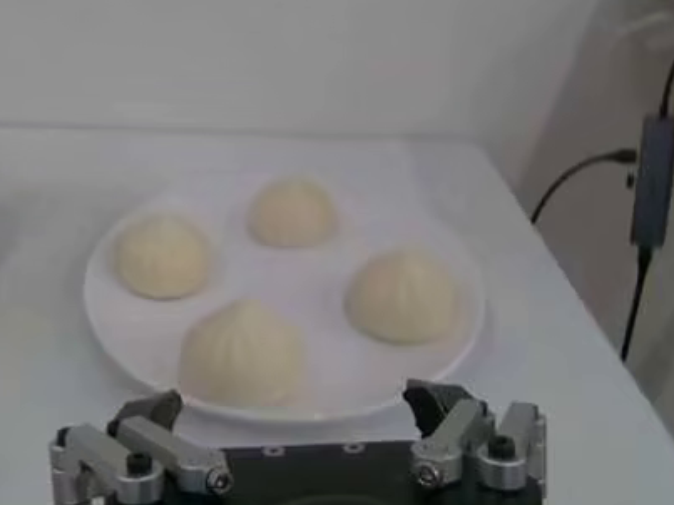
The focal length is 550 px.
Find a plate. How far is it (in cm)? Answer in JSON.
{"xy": [296, 280], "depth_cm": 49.0}
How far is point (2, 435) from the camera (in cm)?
33.7
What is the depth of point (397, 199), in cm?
62.5
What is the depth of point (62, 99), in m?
0.72
